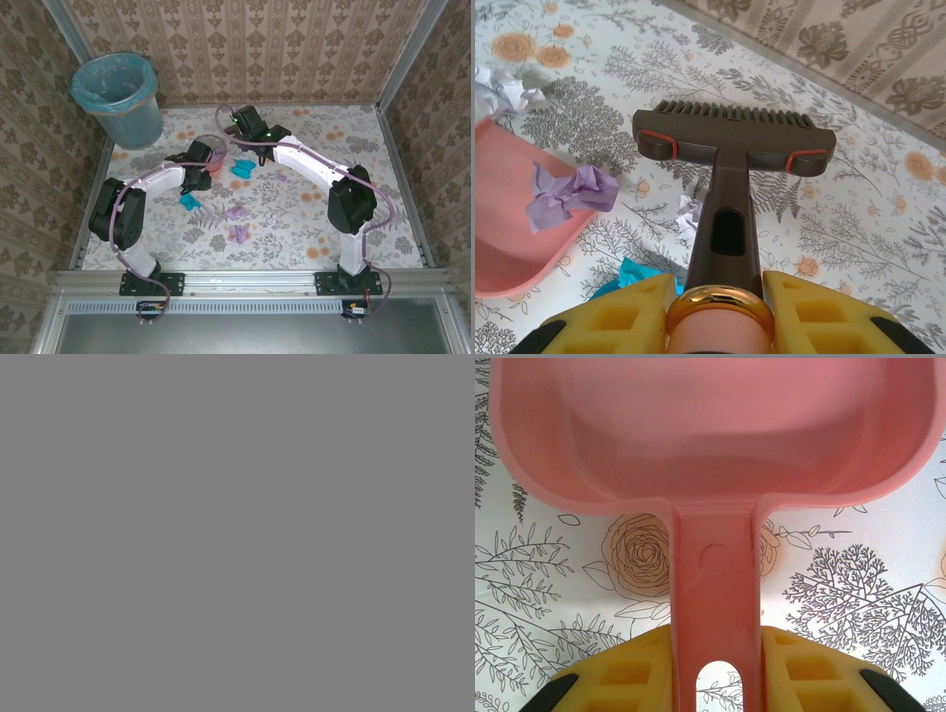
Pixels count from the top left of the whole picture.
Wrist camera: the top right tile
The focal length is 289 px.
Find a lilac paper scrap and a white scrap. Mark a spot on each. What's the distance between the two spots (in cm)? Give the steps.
Lilac paper scrap: at (571, 195), depth ≈ 24.9 cm
White scrap: at (690, 214), depth ≈ 24.9 cm
Offset across the image ≈ 10.5 cm
Depth offset = 24.9 - 24.9 = 0.0 cm
Distance = √(offset across the image² + depth offset²) = √(10.5² + 0.0²) = 10.5 cm
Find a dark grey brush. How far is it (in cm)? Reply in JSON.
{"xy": [733, 140], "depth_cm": 18.8}
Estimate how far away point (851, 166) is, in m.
0.342
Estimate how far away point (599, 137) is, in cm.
29.4
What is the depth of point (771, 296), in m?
0.074
